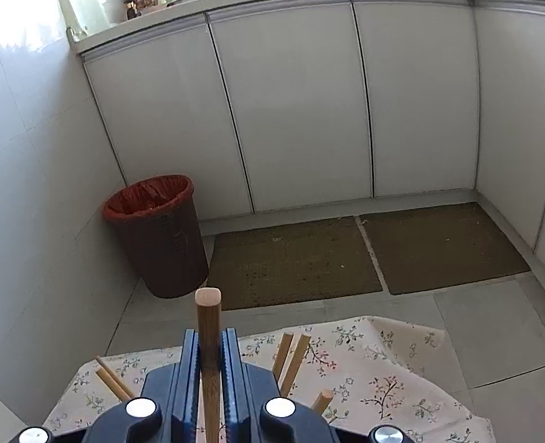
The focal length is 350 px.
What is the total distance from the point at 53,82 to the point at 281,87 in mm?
624

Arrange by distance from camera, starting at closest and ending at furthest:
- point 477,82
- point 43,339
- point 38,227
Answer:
point 43,339, point 38,227, point 477,82

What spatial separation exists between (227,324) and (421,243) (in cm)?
64.6

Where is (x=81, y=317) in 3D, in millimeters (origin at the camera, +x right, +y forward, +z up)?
(-468, 740, -232)

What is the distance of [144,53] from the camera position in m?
0.871

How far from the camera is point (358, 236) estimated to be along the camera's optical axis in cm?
110.0

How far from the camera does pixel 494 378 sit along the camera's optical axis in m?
0.595

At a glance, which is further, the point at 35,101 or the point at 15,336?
the point at 35,101

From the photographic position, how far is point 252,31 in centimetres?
85.6

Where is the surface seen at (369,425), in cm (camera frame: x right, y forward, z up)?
(12.3, 34.3, -22.9)

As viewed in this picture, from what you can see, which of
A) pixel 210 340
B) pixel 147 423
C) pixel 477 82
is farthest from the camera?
pixel 477 82

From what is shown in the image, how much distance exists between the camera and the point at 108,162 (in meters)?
0.984

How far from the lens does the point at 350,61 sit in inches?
35.43

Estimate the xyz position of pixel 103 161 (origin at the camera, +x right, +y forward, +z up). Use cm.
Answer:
(-50.5, 96.0, 19.3)

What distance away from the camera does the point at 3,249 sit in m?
0.516

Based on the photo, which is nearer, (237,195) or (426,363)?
(426,363)

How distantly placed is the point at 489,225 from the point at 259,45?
36.69 inches

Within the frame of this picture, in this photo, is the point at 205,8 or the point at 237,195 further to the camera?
the point at 237,195

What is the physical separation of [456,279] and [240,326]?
0.617 meters

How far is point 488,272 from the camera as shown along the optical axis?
0.868 meters

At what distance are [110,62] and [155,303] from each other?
2.442 feet

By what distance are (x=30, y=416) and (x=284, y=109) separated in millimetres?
1002

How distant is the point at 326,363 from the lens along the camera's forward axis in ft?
1.366
